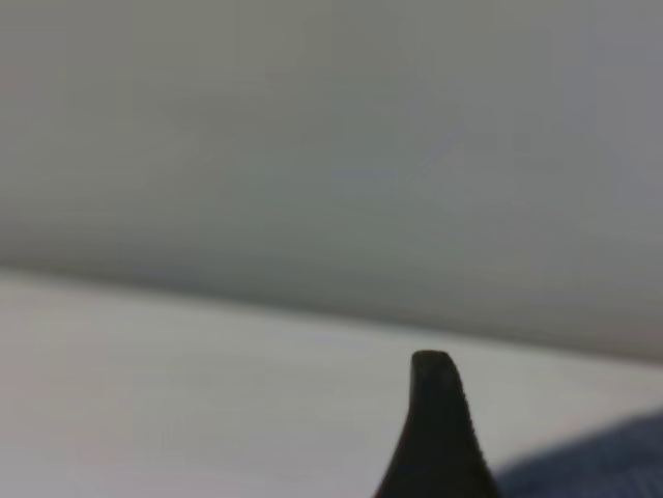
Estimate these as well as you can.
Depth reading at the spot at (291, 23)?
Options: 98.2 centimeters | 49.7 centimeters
49.7 centimeters

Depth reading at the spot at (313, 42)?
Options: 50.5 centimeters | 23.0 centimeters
50.5 centimeters

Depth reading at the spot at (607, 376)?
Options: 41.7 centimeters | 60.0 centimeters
60.0 centimeters

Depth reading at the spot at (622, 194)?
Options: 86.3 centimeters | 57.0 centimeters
57.0 centimeters

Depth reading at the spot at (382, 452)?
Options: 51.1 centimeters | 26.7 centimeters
51.1 centimeters

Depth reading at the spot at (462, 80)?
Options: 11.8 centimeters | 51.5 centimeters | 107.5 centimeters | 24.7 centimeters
51.5 centimeters

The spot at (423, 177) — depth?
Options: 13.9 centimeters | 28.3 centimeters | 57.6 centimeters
57.6 centimeters

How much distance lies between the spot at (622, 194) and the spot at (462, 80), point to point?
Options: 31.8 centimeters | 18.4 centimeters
18.4 centimeters

